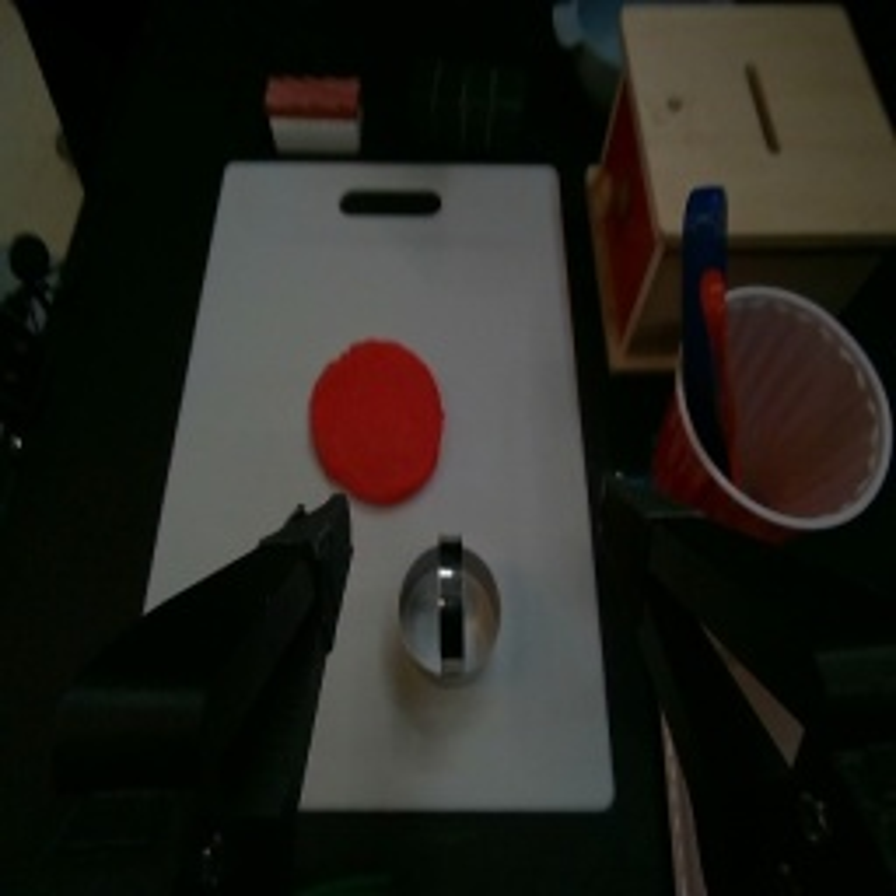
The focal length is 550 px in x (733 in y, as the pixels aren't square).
Prompt: Looking at the single red disc at x=379, y=414, how wide is it? Give it in centimeters. Reply in plain English.
Response: The width across the single red disc at x=379, y=414 works out to 8.6 centimetres.

Prompt: Depth reading at the single red disc at x=379, y=414? Give it in centimeters. Reply in plain English.
Response: Measured from the camera, the single red disc at x=379, y=414 is 35.8 centimetres away.

